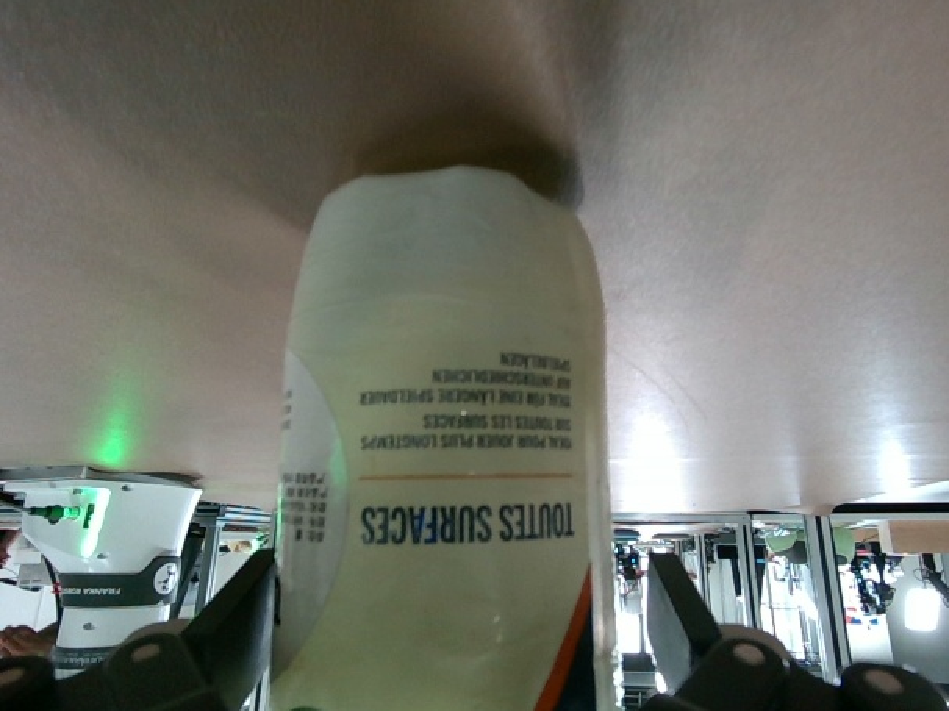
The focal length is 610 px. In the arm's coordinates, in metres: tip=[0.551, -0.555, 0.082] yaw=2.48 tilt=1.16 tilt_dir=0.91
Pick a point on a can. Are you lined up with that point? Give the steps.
Can: at (446, 443)
Where the gripper would land if lowered vertically: (469, 282)
Offset right in the picture ≈ 0.000 m
Offset up in the picture ≈ 0.066 m (measured parallel to the ground, though from here the point appears below the landing spot)
Picture right, in the arm's axes = (cos(yaw), sin(yaw)) = (cos(2.48), sin(2.48)) = (-0.789, 0.614)
Picture up, in the arm's axes = (-sin(yaw), cos(yaw)) = (-0.614, -0.789)
Move = offset right * picture right + offset up * picture up = 0.000 * (-0.789, 0.614) + 0.066 * (-0.614, -0.789) = (-0.041, -0.052) m
New position = tip + move = (0.551, -0.555) + (-0.041, -0.052) = (0.510, -0.607) m
Length of the move = sqrt((-0.041)^2 + (-0.052)^2) = 0.066 m
Lined up (within 0.02 m)? 0.066 >= 0.02, so no
